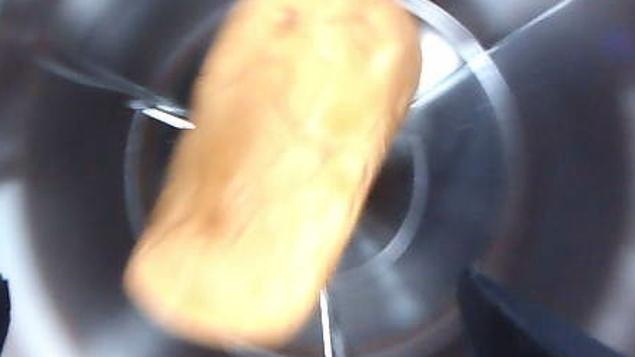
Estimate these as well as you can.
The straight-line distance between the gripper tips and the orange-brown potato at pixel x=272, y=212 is 2cm.
